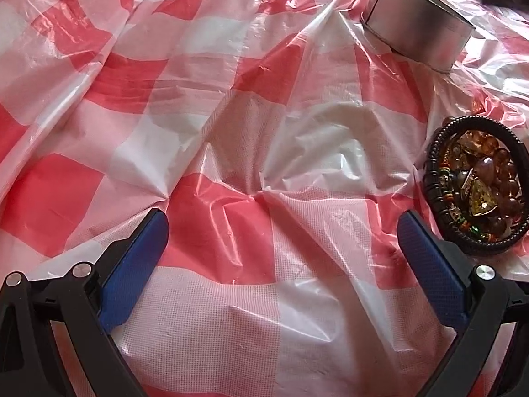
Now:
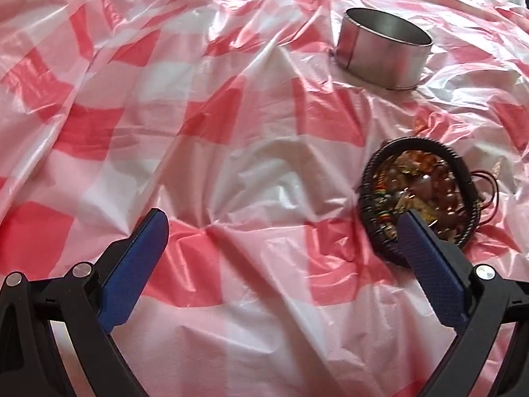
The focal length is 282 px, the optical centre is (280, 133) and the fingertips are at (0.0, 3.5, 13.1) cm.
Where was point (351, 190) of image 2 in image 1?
[413, 166]
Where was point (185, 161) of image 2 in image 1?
[237, 119]
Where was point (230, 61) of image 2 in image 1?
[286, 21]
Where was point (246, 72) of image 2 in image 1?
[307, 31]
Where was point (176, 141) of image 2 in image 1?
[228, 96]
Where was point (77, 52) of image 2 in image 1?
[117, 1]
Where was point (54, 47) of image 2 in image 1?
out of view
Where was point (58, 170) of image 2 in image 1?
[89, 122]
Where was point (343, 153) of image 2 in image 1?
[407, 126]
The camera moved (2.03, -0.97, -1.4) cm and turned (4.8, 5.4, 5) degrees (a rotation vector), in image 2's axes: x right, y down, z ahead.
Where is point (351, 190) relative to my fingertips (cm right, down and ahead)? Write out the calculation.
Same point in image 1: (413, 166)
Lens distortion: too large to triangulate
Estimated depth ≈ 16.1 cm
Right of the camera ≈ 4.2 cm
Down from the camera ≈ 3.4 cm
From the fingertips = (right, down, depth) − fingertips = (4.2, 3.4, 16.1) − (0.0, 3.5, 13.1) = (4.2, -0.1, 3.0) cm
Between the fingers? no
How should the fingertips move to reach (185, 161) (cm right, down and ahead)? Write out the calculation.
Same point in image 1: (237, 119)
Lens distortion: too large to triangulate
Estimated depth ≈ 15.9 cm
Right of the camera ≈ -5.6 cm
Down from the camera ≈ 1.7 cm
From the fingertips = (right, down, depth) − fingertips = (-5.6, 1.7, 15.9) − (0.0, 3.5, 13.1) = (-5.6, -1.8, 2.8) cm
Between the fingers? no
